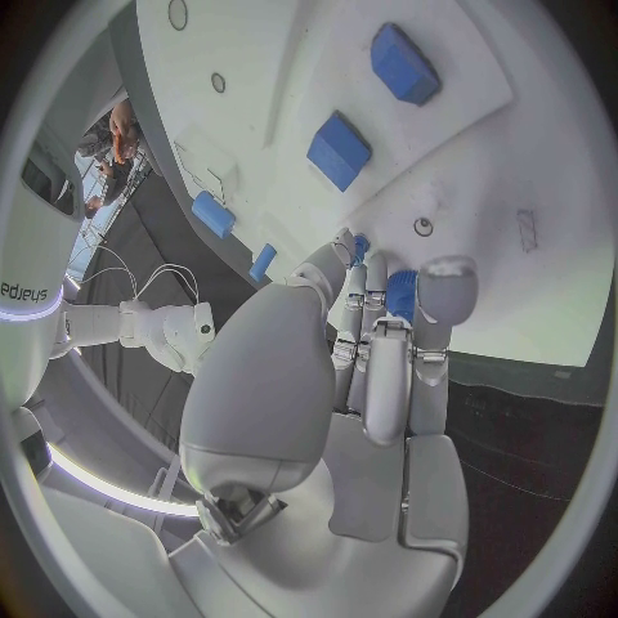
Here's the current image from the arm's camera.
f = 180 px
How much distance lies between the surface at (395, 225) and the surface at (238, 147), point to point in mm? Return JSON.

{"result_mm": 126}

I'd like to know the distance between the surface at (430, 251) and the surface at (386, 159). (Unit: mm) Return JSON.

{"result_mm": 58}

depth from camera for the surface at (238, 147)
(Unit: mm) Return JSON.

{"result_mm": 108}

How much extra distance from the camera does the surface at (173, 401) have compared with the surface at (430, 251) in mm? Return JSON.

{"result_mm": 844}

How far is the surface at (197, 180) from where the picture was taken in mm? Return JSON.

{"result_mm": 159}

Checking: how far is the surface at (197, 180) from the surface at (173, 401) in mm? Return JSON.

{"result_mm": 1303}

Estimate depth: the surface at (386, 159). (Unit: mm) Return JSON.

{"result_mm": 61}

